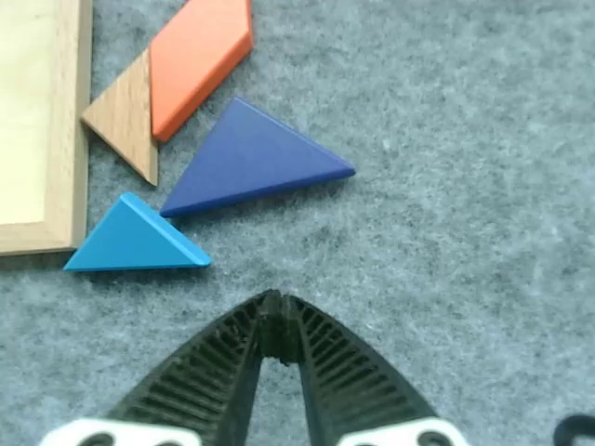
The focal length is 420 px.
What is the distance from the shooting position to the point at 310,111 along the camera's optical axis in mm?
149

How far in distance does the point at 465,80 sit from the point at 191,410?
0.135 meters

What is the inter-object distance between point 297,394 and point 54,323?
0.084 metres

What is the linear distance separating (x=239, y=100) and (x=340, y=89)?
0.036 metres

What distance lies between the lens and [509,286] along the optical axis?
136mm

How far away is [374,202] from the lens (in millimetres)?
143

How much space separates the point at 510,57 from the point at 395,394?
0.126 meters

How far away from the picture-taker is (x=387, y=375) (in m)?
0.091

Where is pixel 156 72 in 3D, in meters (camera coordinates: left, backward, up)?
(0.053, -0.145, 0.052)

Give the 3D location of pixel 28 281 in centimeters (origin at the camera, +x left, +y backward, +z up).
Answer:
(9.6, -14.3, -2.0)

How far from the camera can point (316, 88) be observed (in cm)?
15.1

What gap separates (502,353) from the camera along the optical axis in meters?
0.133

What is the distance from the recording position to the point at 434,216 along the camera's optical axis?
141 mm

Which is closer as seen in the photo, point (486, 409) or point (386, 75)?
point (486, 409)

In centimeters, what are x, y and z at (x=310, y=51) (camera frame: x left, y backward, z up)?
(0.0, -15.3, 6.3)

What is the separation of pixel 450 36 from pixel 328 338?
0.117 meters

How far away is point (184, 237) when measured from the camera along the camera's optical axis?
13.5 cm

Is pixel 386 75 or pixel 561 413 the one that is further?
pixel 386 75

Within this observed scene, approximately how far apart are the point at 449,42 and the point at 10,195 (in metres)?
0.164

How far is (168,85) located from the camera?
0.473 ft
